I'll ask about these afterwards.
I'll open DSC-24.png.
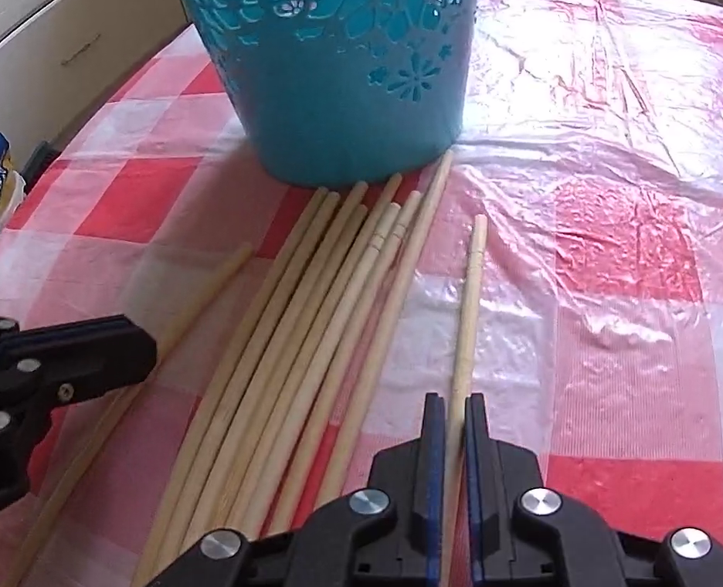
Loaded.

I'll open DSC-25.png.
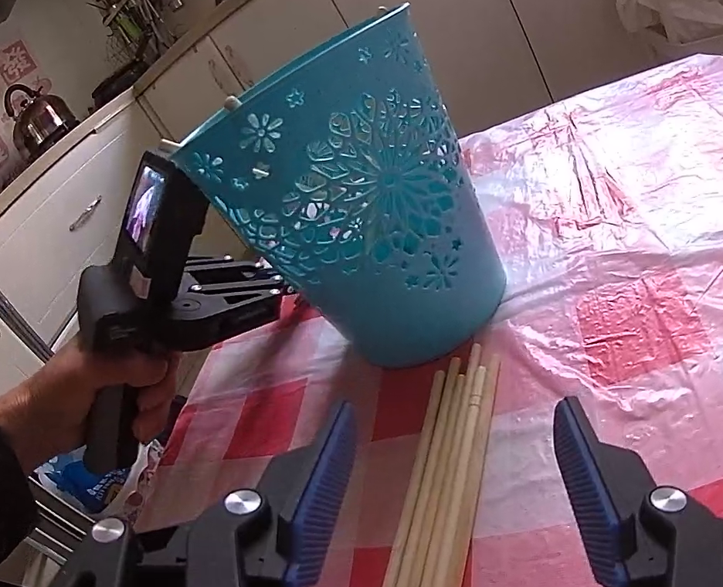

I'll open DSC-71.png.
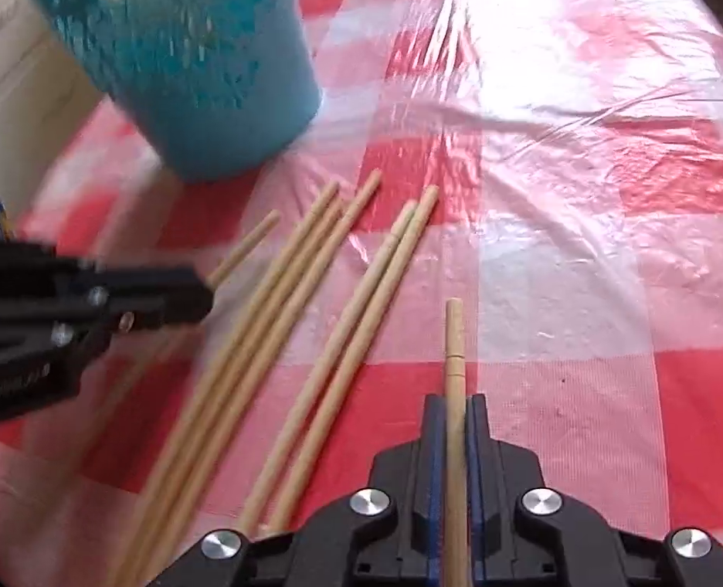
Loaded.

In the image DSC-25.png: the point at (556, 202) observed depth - 11.1 inches
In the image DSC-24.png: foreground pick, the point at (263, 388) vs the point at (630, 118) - the point at (263, 388)
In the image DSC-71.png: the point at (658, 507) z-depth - 3.9 inches
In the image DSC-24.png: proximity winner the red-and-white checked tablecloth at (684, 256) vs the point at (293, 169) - the red-and-white checked tablecloth at (684, 256)
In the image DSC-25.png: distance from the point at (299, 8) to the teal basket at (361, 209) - 41.2 inches
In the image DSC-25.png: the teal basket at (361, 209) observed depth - 7.6 inches
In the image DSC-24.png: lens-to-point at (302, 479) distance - 5.0 inches
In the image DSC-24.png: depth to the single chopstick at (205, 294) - 6.8 inches
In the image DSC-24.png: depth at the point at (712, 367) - 4.7 inches
